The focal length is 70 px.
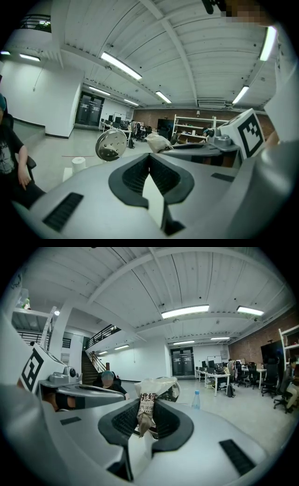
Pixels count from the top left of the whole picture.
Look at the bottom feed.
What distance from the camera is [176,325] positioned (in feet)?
8.797

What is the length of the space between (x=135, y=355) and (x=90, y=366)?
3309 mm

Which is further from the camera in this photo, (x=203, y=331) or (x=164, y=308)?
(x=203, y=331)

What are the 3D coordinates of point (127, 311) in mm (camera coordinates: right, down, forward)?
(-658, -1691, 1827)

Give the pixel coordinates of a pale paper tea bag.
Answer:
[150,398]

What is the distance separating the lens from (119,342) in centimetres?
405.7

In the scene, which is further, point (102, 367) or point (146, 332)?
point (102, 367)

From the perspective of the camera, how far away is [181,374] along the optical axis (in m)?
5.103

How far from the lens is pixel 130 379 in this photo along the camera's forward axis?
454.9cm

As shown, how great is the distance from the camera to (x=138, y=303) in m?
1.541

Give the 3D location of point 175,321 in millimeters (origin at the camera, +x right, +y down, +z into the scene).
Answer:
(816, -1331, 1825)

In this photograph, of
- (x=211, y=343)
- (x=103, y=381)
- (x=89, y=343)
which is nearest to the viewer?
(x=103, y=381)

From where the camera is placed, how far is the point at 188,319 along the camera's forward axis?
1.912 metres

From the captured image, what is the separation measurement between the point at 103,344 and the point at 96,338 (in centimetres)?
148.5

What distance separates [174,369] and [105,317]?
517.0 cm

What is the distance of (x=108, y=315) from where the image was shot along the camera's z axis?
1698 mm

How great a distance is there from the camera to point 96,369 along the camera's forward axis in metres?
4.429

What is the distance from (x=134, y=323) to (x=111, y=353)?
371.3cm
